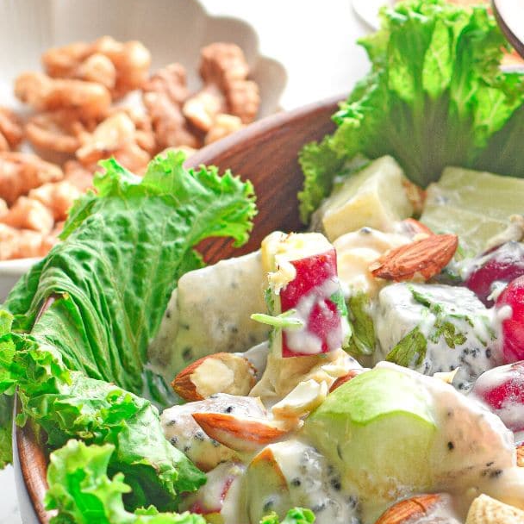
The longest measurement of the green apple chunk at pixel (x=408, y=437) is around 3.6cm.
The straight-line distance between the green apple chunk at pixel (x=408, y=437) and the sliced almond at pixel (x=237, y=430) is 3.2cm.
